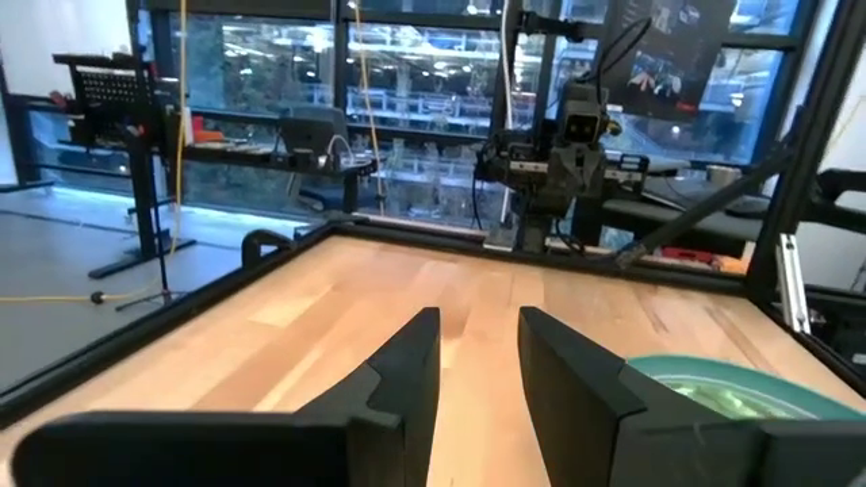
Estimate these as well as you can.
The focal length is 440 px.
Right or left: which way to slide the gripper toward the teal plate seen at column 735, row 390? right
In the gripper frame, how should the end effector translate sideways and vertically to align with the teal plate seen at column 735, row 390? right by 24.5 centimeters, down by 18.7 centimeters
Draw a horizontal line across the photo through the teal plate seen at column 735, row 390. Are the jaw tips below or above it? above
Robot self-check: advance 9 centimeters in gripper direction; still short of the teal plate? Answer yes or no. yes
